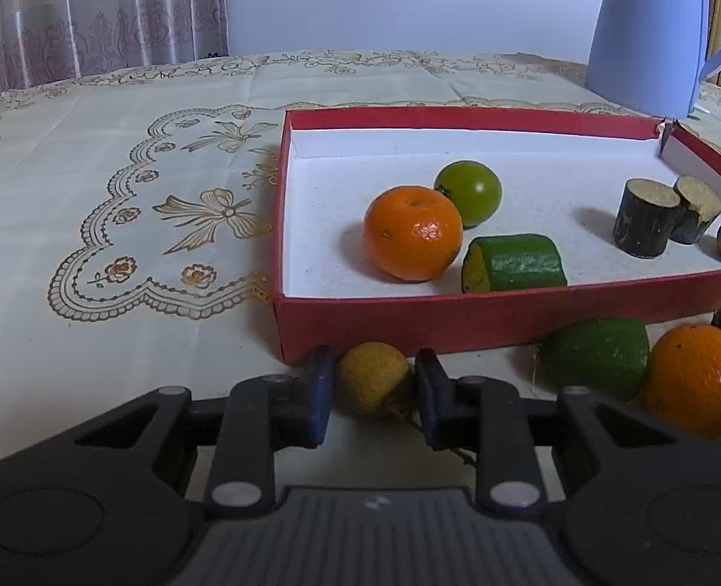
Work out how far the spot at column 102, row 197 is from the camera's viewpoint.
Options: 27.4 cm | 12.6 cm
27.4 cm
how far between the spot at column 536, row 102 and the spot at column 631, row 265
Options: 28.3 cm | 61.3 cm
28.3 cm
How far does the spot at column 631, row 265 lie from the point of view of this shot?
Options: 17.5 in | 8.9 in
8.9 in
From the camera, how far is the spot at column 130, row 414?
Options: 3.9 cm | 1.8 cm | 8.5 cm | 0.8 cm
8.5 cm
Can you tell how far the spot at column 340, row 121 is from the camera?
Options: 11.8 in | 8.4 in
11.8 in
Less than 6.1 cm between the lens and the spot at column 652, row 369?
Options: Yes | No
No
